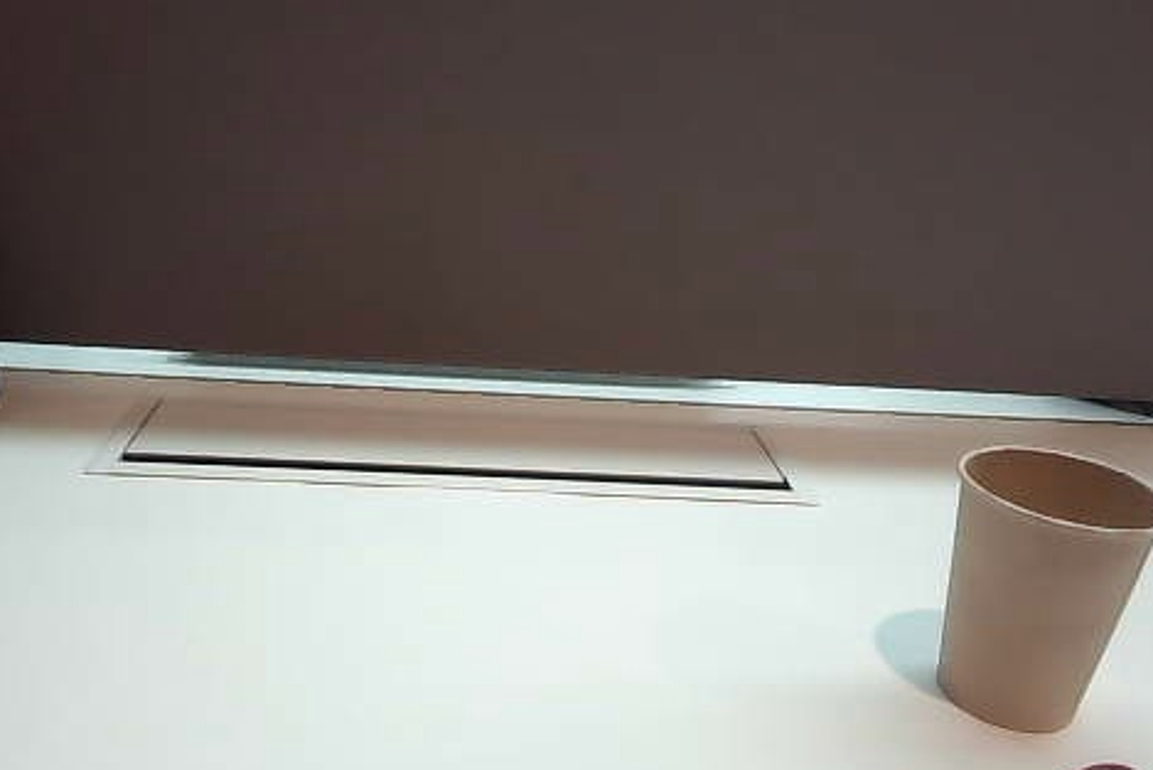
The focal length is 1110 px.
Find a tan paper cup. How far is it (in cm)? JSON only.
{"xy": [1055, 527], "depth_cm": 39.1}
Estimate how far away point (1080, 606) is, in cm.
40.3
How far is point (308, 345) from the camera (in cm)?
70.6
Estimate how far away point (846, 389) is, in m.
0.791
